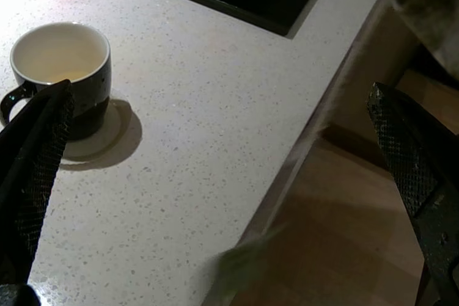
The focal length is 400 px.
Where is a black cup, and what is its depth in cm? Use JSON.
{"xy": [59, 53], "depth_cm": 39.9}
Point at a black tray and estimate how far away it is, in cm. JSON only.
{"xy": [266, 3], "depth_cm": 60.6}
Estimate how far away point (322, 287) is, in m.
1.109
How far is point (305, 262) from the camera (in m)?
1.150
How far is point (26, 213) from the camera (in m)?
0.088
